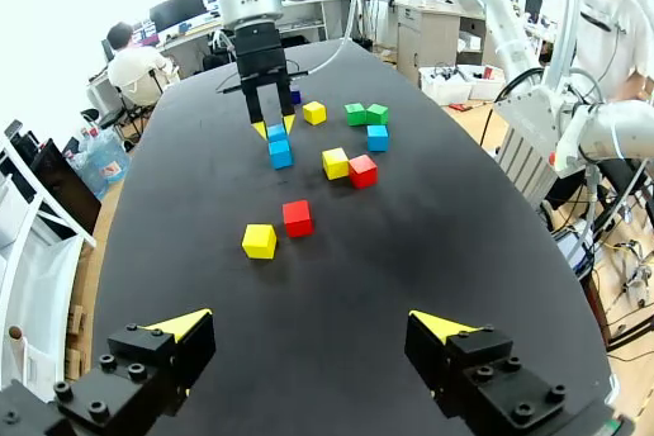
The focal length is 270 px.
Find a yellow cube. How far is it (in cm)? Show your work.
Position in the image: (261, 237)
Edges: (242, 242), (275, 242)
Size in the image = 275 - 242 = 33 px
Actual size ≈ 3.8 cm
Depth = focal length * actual size / size in the image = 270 * 3.8 / 33 = 31.1 cm
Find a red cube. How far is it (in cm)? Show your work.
Position in the image: (298, 218)
Edges: (294, 201), (301, 236)
Size in the image = sqrt((301 - 294)^2 + (236 - 201)^2) = 36 px
Actual size ≈ 4.3 cm
Depth = focal length * actual size / size in the image = 270 * 4.3 / 36 = 32.2 cm
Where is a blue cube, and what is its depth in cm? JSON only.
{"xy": [377, 132], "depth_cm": 39.2}
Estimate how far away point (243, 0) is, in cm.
27.2
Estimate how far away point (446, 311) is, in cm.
24.7
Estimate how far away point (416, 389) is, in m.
0.20
